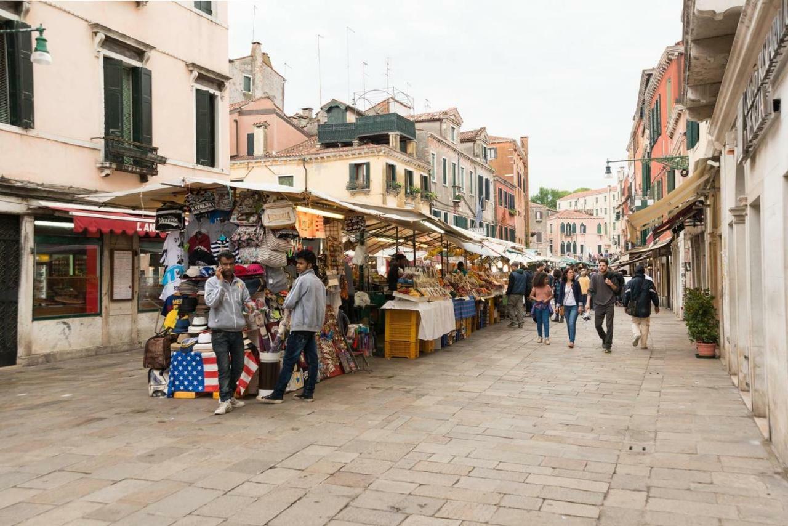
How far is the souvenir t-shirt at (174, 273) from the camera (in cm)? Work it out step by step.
Opposite edges: (160, 281), (184, 269)
True span ~ 35.8 cm
Span in the image = sqrt((184 - 160)**2 + (281 - 269)**2) = 27 px
Focal length ~ 670 px
Distance = focal length * true span / span in the image = 670 * 35.8 / 27 = 888.4 cm
